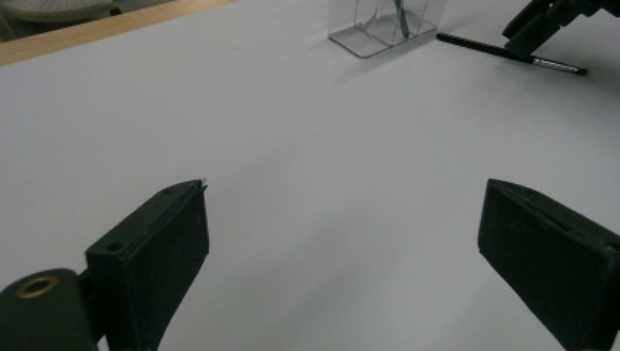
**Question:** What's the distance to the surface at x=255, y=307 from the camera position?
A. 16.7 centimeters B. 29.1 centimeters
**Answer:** A

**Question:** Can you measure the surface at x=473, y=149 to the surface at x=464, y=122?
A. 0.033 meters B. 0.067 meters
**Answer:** A

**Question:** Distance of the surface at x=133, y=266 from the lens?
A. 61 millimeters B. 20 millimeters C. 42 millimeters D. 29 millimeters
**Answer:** A

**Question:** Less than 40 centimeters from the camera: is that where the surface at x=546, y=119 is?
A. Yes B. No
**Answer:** A

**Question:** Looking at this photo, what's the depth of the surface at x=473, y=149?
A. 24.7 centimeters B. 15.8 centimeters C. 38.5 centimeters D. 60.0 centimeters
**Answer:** A

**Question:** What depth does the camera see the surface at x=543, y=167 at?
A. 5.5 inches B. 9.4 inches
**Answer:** B

